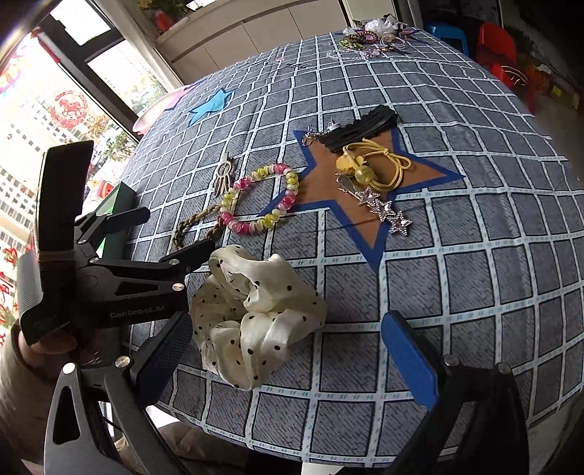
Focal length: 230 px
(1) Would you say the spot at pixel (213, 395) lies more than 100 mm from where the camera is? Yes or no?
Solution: yes
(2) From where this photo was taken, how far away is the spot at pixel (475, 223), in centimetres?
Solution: 11.3 cm.
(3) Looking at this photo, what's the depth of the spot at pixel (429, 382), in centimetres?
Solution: Close to 5.6 cm.
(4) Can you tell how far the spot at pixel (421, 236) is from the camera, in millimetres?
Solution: The spot at pixel (421, 236) sits about 127 mm away.
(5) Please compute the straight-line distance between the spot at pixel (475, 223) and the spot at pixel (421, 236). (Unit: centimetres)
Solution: Around 4.6 cm, point to point.
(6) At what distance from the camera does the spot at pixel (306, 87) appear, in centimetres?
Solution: Roughly 25.2 cm from the viewpoint.
